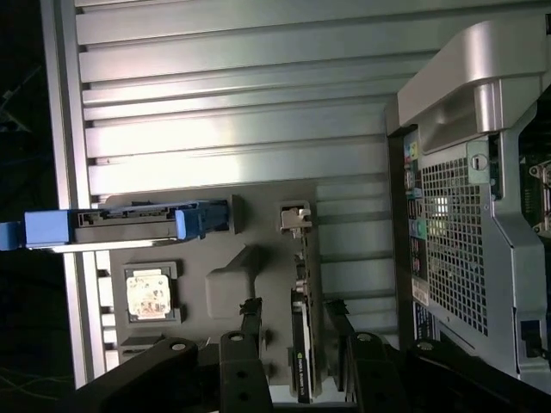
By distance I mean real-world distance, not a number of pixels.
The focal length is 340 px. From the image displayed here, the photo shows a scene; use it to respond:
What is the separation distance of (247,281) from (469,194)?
0.489ft

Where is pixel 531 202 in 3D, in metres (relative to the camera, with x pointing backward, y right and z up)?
(-0.317, 0.243, 0.008)

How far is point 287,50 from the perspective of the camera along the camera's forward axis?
34.2 cm

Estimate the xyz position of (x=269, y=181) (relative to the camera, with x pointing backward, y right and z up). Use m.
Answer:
(-0.348, -0.005, 0.030)

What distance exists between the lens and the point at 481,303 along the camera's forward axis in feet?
0.679

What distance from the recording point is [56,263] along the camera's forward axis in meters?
1.179

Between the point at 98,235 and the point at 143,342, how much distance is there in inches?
7.32

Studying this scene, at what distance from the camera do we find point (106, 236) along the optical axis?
0.201 metres

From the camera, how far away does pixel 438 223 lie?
0.261 meters

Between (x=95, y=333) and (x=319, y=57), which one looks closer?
(x=319, y=57)

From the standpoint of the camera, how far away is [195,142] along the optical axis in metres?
0.351

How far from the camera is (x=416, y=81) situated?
245 mm

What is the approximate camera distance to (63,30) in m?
0.360

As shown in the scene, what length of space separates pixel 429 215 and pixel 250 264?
0.152 metres

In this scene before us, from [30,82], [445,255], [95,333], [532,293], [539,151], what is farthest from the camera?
[30,82]

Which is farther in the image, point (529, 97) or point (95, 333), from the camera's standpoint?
point (95, 333)

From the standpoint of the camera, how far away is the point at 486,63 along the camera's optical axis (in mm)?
175

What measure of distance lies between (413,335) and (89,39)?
1.487 feet

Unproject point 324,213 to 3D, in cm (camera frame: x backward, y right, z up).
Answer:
(-34.6, 5.0, -0.3)

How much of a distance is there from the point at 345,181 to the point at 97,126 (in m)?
0.269

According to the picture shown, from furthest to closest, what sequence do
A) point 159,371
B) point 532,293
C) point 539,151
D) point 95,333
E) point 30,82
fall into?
point 30,82
point 95,333
point 539,151
point 532,293
point 159,371

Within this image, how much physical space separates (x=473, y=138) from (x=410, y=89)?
0.078m

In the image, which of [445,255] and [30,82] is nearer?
[445,255]
